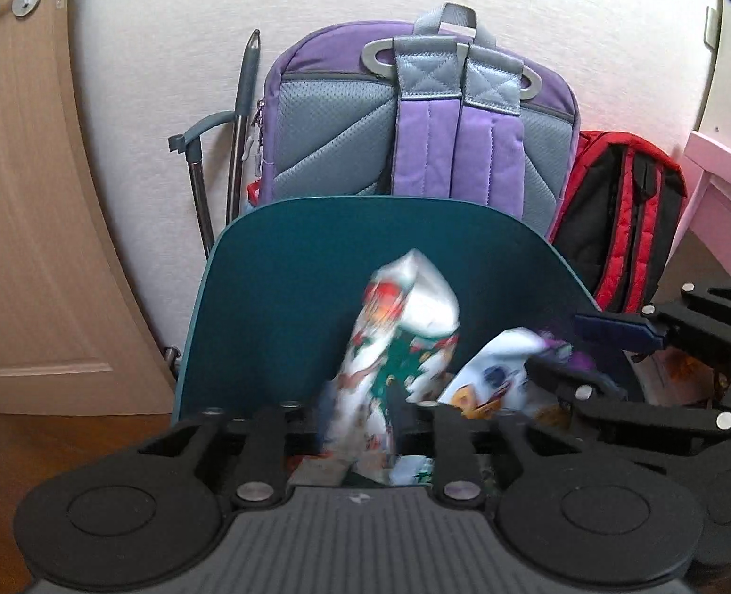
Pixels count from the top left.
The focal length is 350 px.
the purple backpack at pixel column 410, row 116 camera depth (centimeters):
24
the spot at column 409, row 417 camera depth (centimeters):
10
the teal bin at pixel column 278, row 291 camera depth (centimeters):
26
